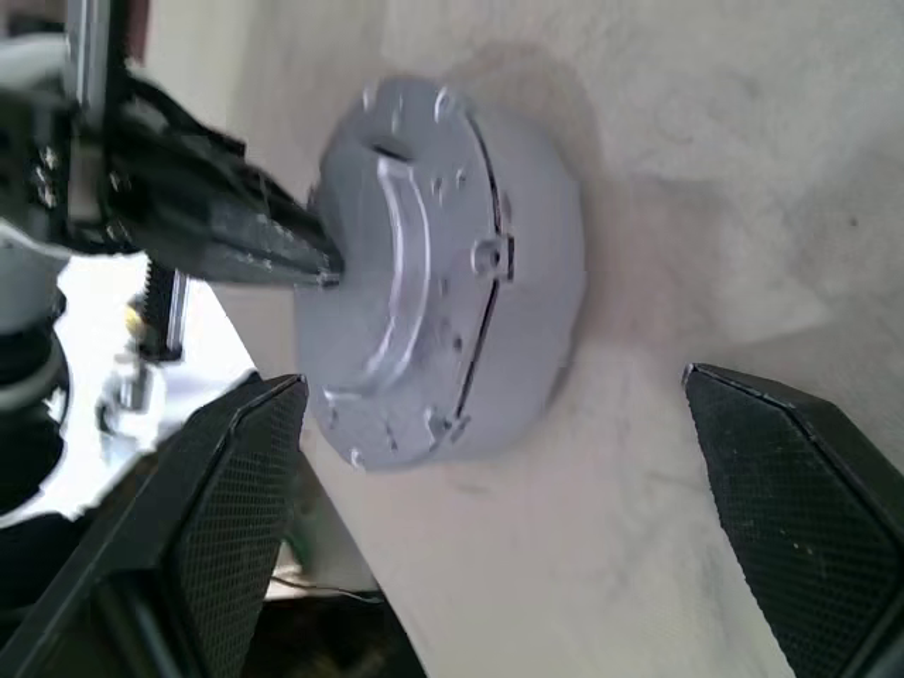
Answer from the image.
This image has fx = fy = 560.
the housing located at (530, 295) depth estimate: 106 mm
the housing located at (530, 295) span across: 54 mm
